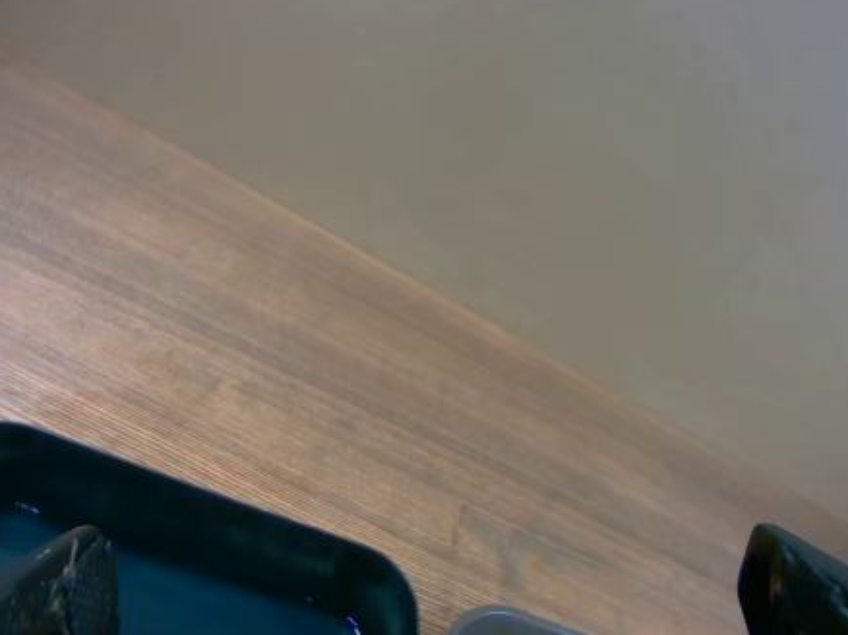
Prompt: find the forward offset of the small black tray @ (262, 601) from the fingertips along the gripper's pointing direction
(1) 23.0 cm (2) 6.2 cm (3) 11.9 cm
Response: 3

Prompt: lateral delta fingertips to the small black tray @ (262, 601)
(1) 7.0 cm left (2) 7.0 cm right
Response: 1

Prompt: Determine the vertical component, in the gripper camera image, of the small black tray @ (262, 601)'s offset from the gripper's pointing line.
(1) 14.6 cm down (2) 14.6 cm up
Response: 1

